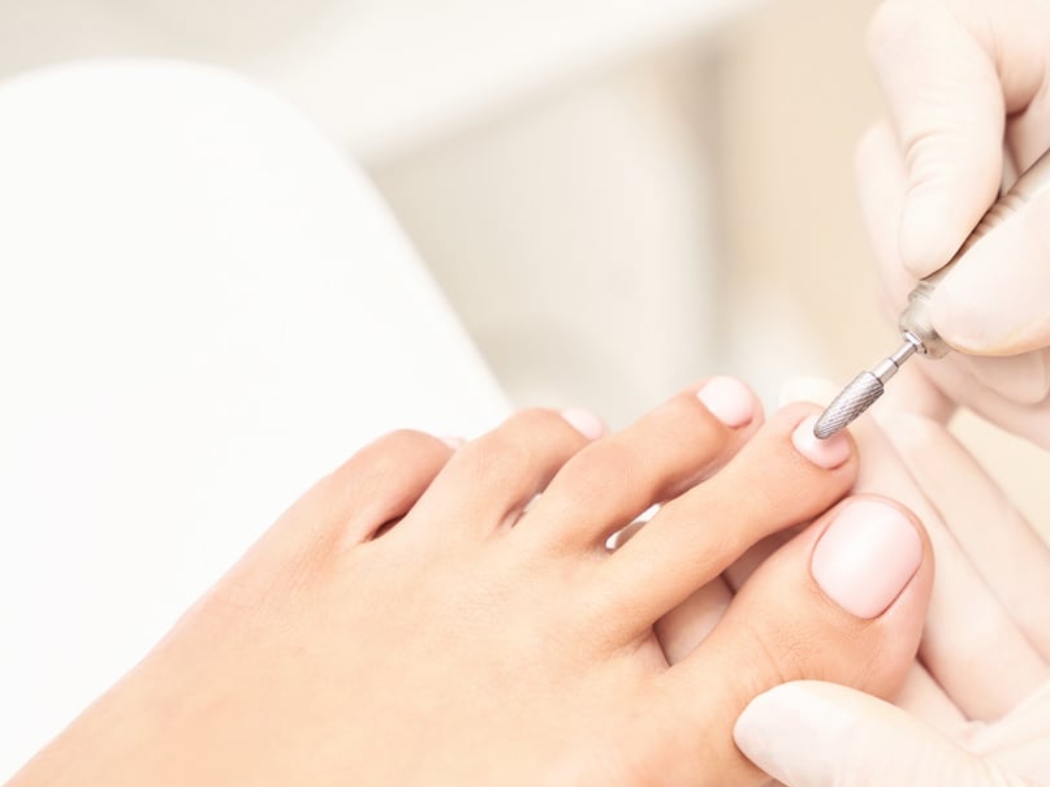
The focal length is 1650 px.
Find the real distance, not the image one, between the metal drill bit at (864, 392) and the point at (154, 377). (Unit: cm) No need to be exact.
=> 10 cm.
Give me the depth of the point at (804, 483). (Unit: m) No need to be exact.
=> 0.22 m.
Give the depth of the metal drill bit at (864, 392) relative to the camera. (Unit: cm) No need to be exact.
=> 21 cm.
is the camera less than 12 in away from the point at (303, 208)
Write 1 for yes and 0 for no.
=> 1
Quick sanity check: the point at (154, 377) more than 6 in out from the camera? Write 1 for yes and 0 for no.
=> 1
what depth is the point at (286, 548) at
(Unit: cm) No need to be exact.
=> 21 cm.
